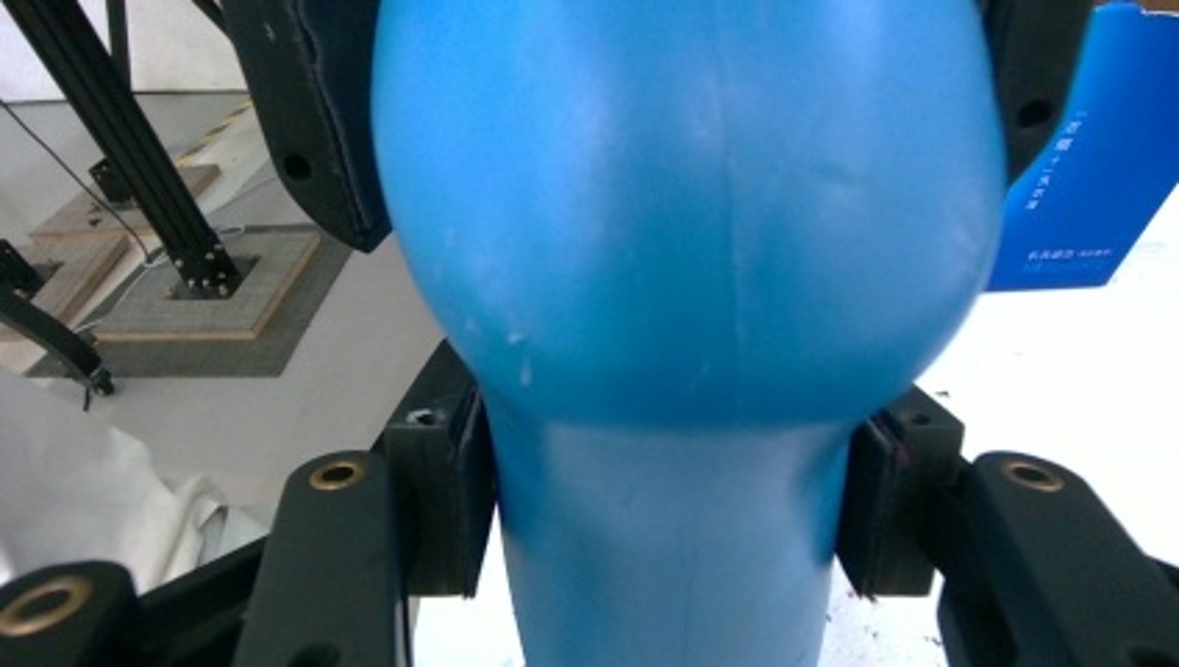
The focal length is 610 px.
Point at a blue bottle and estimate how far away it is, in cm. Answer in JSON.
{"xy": [693, 176], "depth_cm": 4.3}
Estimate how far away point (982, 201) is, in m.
0.05
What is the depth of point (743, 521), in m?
0.06
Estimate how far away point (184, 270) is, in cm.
148.5
